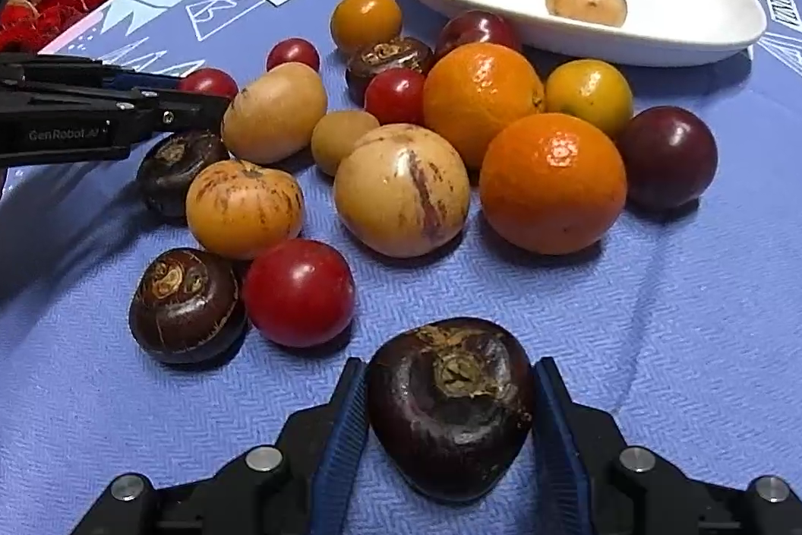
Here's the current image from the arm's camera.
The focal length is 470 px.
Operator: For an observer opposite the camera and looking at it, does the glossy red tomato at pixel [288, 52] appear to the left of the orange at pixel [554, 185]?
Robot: no
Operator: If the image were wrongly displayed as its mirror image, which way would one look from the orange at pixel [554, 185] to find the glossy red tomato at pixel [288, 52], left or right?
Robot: right
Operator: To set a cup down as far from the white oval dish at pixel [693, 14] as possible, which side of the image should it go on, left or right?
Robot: left
